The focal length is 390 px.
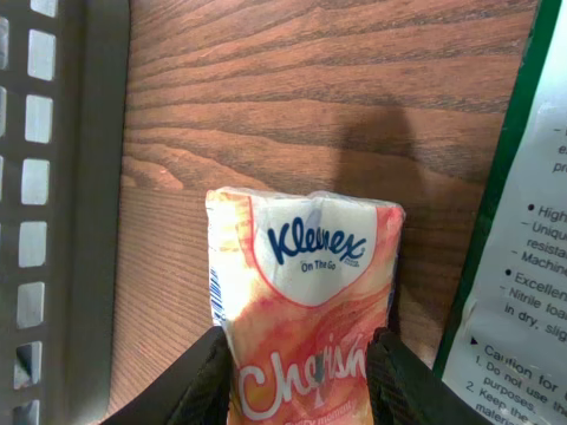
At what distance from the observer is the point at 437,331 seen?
4.07 inches

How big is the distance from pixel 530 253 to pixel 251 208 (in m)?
0.061

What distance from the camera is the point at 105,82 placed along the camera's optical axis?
24.7 centimetres

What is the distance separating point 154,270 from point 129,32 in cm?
16.0

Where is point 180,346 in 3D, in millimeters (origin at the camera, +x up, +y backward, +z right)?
(-71, -204, -55)

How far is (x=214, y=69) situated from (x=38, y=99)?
0.362 ft

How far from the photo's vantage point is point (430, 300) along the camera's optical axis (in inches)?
4.13

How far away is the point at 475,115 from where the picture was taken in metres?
0.097

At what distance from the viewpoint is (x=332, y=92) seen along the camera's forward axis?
0.132 meters

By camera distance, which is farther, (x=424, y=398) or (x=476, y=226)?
(x=476, y=226)

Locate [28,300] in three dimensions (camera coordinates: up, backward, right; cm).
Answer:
(-5.1, -22.5, -14.8)

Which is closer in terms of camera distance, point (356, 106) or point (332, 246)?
point (332, 246)

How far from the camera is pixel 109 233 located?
260mm

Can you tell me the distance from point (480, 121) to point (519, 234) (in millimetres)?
31

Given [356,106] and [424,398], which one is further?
[356,106]

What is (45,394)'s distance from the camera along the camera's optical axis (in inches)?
9.32

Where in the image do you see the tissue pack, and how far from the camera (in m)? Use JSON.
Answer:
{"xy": [310, 294], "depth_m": 0.084}

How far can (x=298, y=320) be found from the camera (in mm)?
84
